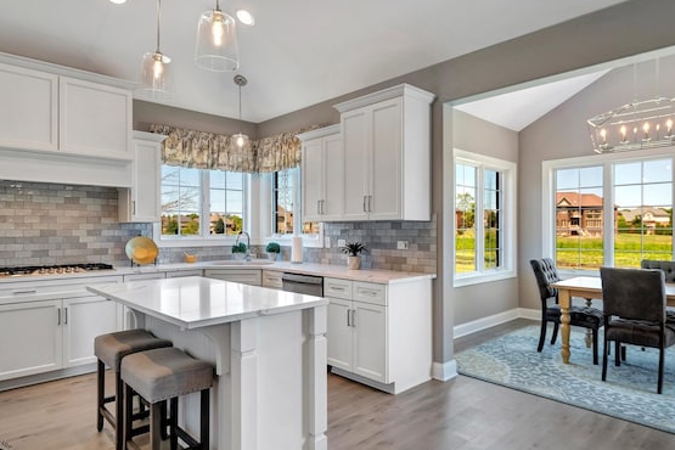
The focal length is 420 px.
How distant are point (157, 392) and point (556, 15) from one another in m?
3.59

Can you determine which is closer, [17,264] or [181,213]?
[17,264]

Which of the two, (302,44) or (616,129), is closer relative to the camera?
(302,44)

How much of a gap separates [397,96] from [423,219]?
3.72 feet

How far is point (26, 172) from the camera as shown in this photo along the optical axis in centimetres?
397

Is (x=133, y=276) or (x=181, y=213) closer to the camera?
(x=133, y=276)

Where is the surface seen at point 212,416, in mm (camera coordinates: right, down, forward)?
(-694, 1065, 2349)

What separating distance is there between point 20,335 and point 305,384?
9.42 feet

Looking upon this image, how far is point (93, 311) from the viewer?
4091 mm

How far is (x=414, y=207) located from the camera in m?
3.78

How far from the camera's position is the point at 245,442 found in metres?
2.15

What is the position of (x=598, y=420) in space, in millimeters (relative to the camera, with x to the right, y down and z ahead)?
(1894, 1413, 2978)

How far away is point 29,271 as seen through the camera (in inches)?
156

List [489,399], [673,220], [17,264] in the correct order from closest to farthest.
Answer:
[489,399], [17,264], [673,220]

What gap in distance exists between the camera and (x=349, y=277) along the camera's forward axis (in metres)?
3.73

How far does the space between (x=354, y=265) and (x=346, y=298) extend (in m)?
0.60

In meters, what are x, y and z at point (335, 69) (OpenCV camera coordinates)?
(-0.02, -1.66, 4.49)

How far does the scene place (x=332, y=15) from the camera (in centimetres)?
385

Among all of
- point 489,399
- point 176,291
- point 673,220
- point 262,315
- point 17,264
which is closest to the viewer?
point 262,315

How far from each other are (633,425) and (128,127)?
5.13 meters

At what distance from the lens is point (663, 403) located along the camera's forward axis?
322 centimetres

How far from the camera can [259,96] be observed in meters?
5.40

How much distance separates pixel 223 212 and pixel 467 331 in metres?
3.64
